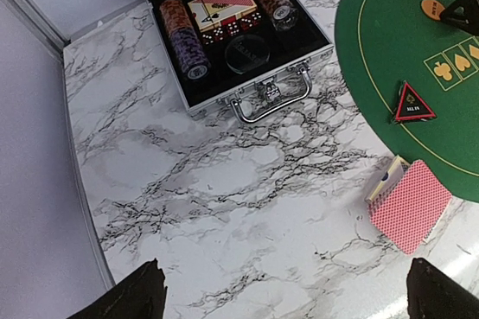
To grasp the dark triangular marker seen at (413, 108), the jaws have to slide right.
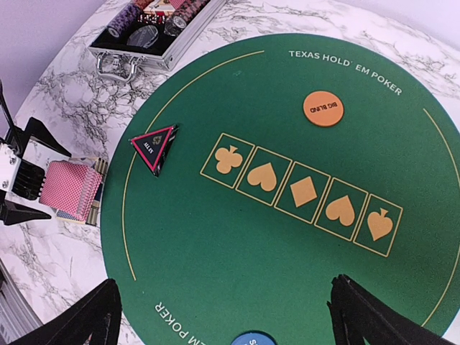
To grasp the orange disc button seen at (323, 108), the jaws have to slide right.
